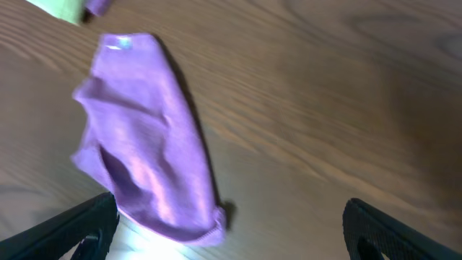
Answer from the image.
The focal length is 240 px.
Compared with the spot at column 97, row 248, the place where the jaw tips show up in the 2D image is higher.
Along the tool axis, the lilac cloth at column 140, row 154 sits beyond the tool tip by 8.6 inches.
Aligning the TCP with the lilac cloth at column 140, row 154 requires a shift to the left.
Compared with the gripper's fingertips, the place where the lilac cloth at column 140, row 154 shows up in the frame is higher.
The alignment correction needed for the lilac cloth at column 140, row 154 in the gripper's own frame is 5.1 inches to the left and 4.0 inches down.
